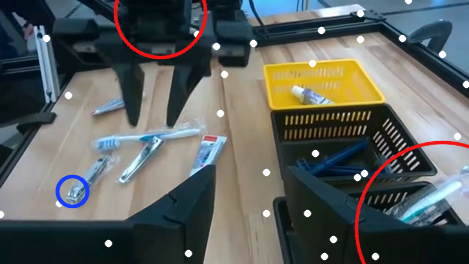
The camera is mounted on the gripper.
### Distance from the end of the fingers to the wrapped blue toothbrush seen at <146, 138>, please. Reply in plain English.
About 290 mm from the wrapped blue toothbrush seen at <146, 138>.

